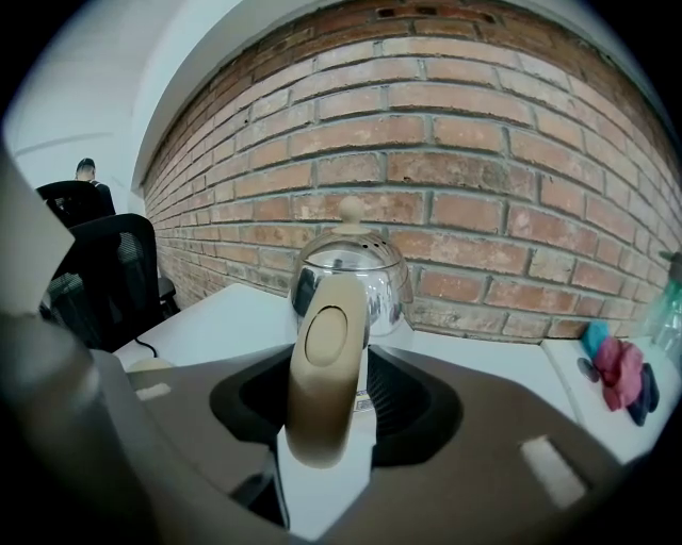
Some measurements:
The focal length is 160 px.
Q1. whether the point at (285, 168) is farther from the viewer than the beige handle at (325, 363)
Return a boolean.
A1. true

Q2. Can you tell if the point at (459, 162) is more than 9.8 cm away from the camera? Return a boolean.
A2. true

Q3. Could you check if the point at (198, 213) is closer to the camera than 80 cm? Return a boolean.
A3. true

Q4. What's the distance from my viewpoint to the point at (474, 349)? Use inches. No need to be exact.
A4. The point at (474, 349) sits about 8 in away.

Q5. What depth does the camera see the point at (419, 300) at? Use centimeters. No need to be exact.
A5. It's 27 cm away.

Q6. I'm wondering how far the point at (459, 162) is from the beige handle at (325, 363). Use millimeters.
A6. Estimated: 285 mm.

